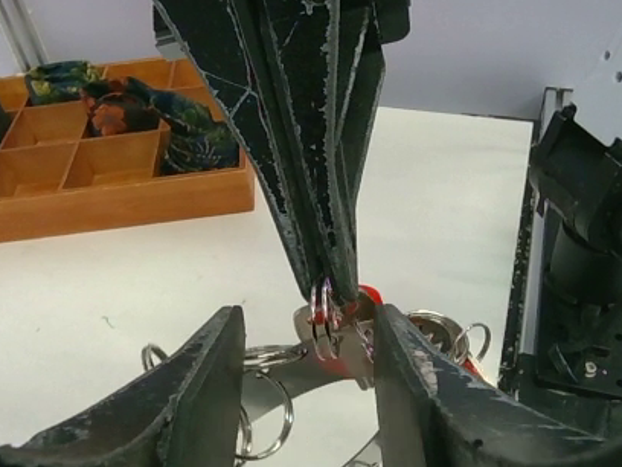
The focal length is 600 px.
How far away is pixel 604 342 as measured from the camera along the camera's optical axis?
0.415 metres

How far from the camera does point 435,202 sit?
1.852 ft

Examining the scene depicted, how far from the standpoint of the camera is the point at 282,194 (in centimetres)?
14.3

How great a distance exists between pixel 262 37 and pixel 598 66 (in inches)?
11.56

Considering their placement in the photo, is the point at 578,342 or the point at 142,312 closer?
the point at 578,342

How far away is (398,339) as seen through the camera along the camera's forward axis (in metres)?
0.116

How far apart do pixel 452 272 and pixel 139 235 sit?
0.291 meters

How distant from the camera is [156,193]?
0.551 m

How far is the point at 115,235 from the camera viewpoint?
1.867ft

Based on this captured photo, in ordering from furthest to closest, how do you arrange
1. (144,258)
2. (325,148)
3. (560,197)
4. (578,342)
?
(144,258) → (578,342) → (560,197) → (325,148)

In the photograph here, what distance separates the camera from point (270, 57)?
132 millimetres

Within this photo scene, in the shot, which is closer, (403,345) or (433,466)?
(433,466)

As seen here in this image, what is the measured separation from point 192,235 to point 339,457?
26.0 centimetres

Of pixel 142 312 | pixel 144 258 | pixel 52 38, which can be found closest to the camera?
pixel 142 312

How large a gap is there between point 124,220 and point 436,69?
40.6 centimetres

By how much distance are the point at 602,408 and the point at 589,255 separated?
0.102 metres

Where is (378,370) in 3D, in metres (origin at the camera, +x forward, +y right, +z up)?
(0.129, 0.015, -0.030)

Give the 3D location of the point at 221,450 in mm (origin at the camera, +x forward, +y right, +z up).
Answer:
(108, -16, -40)

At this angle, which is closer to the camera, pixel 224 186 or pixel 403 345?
pixel 403 345

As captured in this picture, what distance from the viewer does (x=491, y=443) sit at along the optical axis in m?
0.066

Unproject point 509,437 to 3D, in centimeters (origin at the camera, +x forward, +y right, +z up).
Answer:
(7.0, 2.4, -2.4)

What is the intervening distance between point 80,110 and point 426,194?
389 mm

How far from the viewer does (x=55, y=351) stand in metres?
0.471
